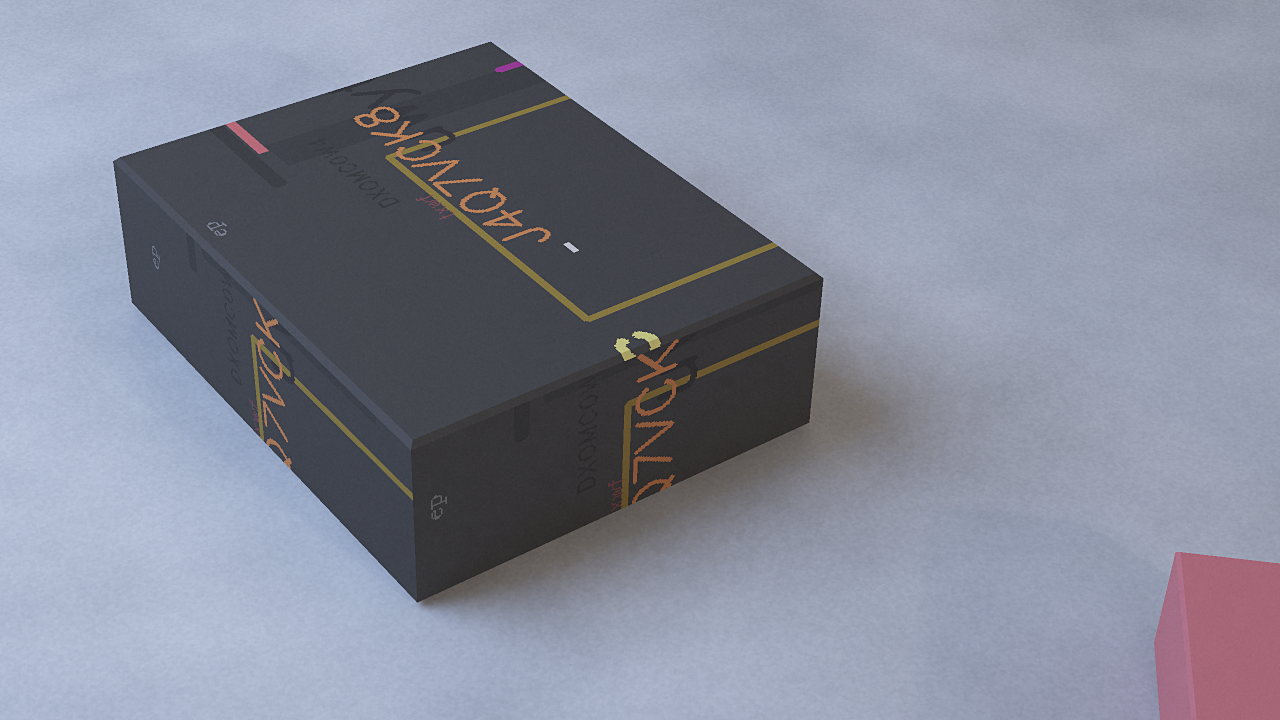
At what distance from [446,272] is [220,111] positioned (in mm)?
105

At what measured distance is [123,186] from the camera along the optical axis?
31.8cm

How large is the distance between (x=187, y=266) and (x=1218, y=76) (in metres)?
0.20

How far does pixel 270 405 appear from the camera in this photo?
0.983 ft

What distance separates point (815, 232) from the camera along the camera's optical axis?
0.36m

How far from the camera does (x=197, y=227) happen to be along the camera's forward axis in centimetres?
30.3

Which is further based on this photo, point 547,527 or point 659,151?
point 659,151

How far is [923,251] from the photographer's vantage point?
35.4 centimetres

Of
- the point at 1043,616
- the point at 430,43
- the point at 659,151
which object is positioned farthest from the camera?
the point at 430,43

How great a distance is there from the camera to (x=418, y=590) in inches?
11.00

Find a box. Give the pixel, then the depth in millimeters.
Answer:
(466, 308), 289 millimeters

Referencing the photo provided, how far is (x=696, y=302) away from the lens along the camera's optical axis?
0.29 metres

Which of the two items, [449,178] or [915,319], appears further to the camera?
[915,319]

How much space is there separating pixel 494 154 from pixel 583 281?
0.119 ft

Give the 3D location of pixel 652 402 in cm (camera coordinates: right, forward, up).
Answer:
(0.2, 29.0, -0.6)

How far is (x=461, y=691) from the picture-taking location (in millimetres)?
269

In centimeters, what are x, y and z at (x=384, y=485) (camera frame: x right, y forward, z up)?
(-3.3, 27.6, -1.6)

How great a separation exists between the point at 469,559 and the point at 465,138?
2.90 inches
